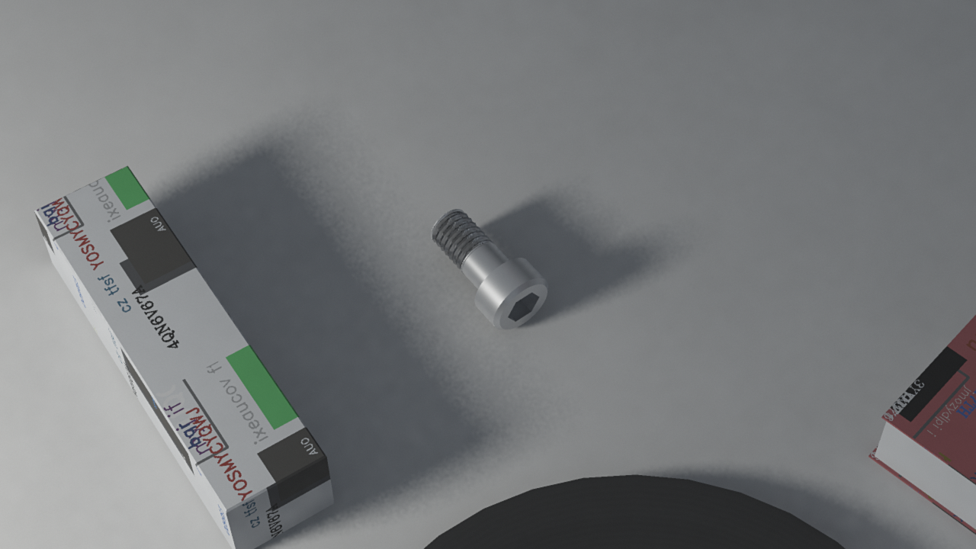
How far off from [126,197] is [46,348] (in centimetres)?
7.7

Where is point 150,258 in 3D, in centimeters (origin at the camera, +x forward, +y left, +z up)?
(80.0, 14.8, 0.7)

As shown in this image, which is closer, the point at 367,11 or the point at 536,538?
the point at 536,538

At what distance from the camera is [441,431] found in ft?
2.617

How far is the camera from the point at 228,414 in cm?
75.5

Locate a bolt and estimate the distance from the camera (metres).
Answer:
(491, 271), 0.816 metres

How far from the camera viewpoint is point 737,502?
761 mm

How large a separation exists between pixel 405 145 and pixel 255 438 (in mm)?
199

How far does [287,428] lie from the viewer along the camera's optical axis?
2.463 ft

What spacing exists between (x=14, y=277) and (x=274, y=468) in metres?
0.187

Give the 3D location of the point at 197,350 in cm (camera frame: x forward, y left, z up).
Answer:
(77.3, 12.3, -3.2)

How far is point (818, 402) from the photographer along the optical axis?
80.5 centimetres

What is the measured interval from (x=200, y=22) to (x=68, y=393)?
224 mm

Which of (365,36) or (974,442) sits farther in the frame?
(365,36)

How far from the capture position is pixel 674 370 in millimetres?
815

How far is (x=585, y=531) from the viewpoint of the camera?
757 millimetres

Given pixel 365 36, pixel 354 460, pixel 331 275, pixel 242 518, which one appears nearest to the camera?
pixel 242 518

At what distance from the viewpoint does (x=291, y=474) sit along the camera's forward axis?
2.424ft
